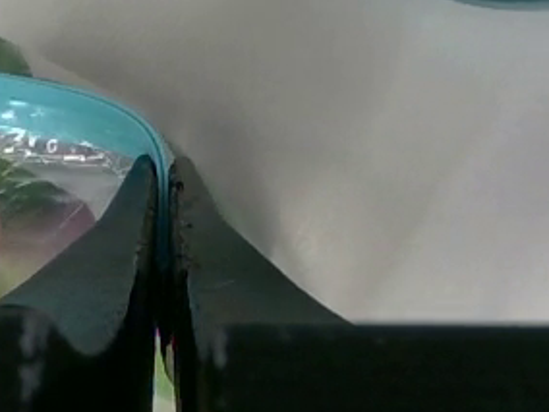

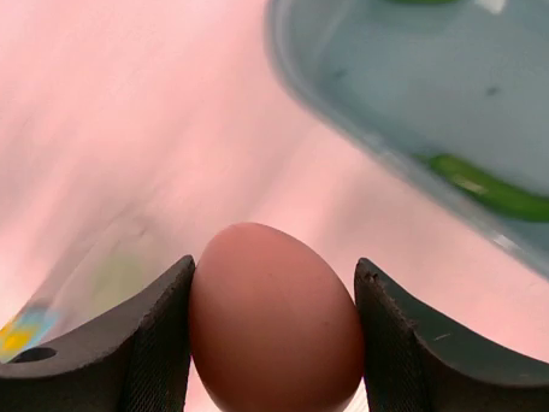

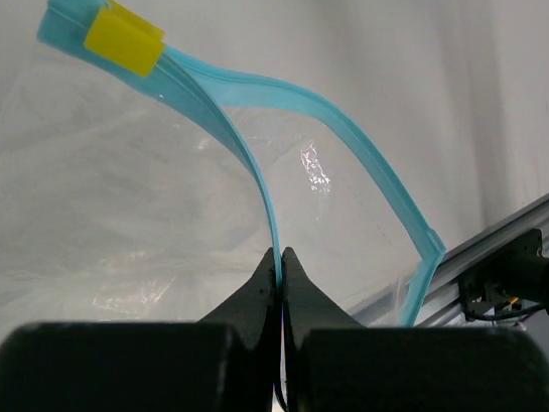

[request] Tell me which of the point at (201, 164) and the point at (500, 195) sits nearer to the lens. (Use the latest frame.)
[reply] the point at (201, 164)
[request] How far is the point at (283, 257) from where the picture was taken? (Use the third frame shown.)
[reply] ~13.2 centimeters
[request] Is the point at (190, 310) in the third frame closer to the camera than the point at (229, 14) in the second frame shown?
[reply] yes
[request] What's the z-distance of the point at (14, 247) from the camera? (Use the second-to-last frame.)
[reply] ~44.2 centimeters
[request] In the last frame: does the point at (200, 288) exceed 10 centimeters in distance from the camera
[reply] yes
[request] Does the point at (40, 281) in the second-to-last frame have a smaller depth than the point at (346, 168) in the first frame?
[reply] no
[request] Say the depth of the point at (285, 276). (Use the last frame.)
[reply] ~11.1 centimeters
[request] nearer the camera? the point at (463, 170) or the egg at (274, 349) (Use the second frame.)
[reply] the egg at (274, 349)
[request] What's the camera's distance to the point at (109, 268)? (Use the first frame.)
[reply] ~9.5 centimeters
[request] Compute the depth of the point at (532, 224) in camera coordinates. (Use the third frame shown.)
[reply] ~58.4 centimeters
